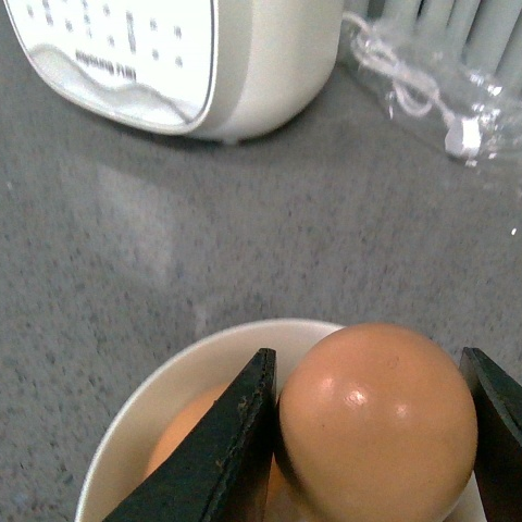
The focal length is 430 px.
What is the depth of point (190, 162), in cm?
30.6
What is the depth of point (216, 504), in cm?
6.2
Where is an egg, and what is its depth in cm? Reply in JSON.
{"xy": [380, 421], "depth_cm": 7.5}
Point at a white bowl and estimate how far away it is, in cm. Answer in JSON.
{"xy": [215, 359], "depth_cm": 14.6}
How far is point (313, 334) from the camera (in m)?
0.159
